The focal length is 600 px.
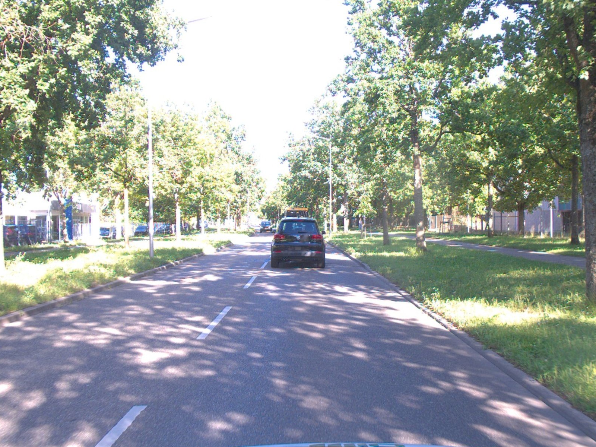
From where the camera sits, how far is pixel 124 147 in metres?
27.6

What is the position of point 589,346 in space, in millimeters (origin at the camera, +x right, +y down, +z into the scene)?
(3149, 1272, 6376)

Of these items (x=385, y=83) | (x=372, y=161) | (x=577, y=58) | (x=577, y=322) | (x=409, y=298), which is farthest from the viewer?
(x=372, y=161)

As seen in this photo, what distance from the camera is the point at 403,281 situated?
564 inches

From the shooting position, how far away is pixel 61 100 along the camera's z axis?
17.2m

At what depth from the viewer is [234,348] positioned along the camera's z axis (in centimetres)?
735

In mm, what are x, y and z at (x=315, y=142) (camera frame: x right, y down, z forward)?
(1677, -7252, 56586)

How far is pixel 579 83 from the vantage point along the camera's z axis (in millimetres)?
9434

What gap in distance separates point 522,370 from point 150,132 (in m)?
24.2

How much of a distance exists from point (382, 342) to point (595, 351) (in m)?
2.51

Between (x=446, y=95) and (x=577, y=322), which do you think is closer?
(x=577, y=322)

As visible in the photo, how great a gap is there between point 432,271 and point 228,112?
47.8 metres

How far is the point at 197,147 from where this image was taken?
131 ft

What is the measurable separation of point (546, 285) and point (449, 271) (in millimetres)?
3943

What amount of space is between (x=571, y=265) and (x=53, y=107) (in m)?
15.1

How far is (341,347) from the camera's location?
24.1 ft

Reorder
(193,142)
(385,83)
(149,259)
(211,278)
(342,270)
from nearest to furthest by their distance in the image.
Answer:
(211,278) < (342,270) < (385,83) < (149,259) < (193,142)

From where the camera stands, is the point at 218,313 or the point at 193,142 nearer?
the point at 218,313

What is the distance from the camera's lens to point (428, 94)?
22.3 m

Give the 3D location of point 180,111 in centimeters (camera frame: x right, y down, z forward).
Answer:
(-731, -670, 3798)

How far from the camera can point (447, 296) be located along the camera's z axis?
36.6 feet

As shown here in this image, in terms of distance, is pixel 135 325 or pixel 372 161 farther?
pixel 372 161

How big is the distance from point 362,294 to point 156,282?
6.17m
